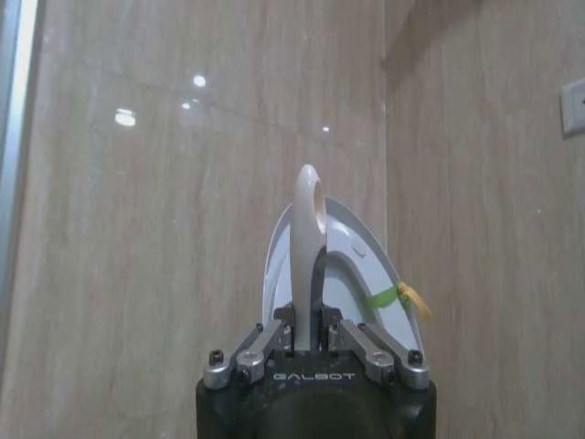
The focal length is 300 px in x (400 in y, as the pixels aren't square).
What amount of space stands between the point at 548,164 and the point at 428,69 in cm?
48.4

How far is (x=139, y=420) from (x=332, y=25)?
114.9cm

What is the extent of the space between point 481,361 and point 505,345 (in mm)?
81

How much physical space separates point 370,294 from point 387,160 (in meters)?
0.663

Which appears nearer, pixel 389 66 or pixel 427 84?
pixel 427 84

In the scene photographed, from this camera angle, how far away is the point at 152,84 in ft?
2.564

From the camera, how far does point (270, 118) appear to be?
95.1 centimetres

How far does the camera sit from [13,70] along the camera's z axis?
0.625 meters

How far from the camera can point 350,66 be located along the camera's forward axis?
1.162 m

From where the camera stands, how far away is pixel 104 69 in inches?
28.75

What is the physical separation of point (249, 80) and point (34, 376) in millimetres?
775

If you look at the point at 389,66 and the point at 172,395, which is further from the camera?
the point at 389,66

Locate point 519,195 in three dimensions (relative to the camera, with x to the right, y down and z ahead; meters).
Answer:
(0.595, -0.054, 0.793)

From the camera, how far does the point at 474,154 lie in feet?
2.978

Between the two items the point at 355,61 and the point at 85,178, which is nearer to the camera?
the point at 85,178

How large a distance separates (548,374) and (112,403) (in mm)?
1041

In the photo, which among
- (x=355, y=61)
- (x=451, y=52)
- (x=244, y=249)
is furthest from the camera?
(x=355, y=61)

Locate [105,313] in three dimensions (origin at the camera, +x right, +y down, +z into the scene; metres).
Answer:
(-0.463, 0.164, 0.707)

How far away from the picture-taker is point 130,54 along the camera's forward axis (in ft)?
2.492

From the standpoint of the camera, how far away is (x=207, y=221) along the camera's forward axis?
2.740ft

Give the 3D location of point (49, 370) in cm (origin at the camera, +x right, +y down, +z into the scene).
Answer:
(-54.9, 24.6, 64.8)

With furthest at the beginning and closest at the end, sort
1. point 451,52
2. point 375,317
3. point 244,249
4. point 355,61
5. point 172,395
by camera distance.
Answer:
point 355,61 → point 451,52 → point 244,249 → point 172,395 → point 375,317

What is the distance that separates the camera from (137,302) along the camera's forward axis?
73.8cm
